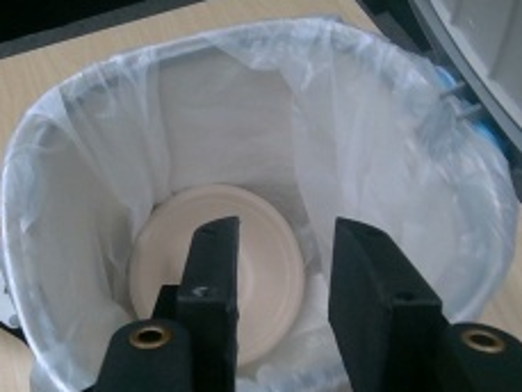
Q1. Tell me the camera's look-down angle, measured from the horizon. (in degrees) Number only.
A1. 59

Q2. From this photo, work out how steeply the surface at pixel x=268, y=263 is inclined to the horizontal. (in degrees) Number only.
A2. 22

